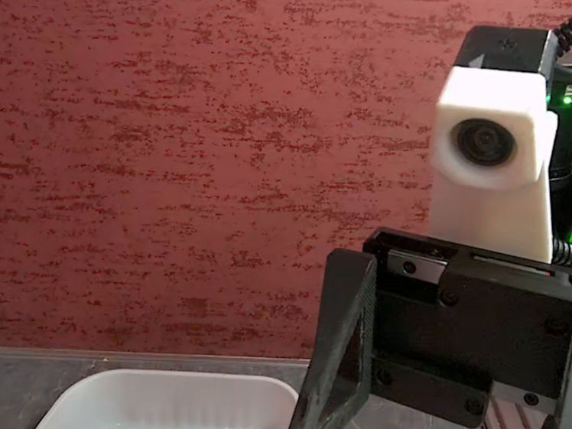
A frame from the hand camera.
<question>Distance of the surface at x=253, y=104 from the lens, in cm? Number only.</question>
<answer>66</answer>
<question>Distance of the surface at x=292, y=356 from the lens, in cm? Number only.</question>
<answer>79</answer>
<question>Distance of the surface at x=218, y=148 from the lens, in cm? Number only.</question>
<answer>68</answer>
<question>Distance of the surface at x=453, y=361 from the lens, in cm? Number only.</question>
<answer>21</answer>
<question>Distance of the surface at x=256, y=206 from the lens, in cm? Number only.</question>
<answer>70</answer>
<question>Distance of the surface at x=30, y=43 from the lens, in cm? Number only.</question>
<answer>66</answer>
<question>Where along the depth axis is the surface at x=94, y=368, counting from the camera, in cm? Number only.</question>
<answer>70</answer>
